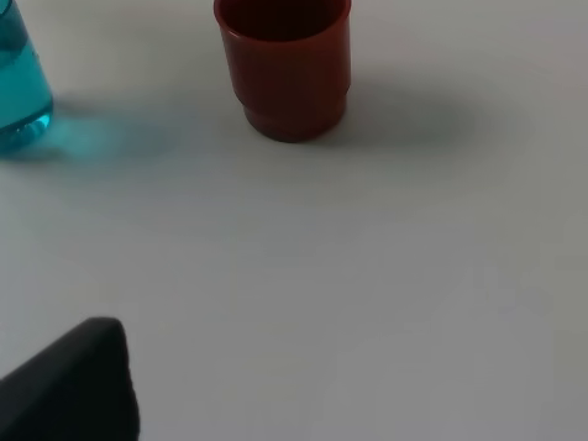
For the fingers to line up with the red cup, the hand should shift 6.2 centimeters to the left.
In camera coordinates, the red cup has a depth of 45.3 centimeters.
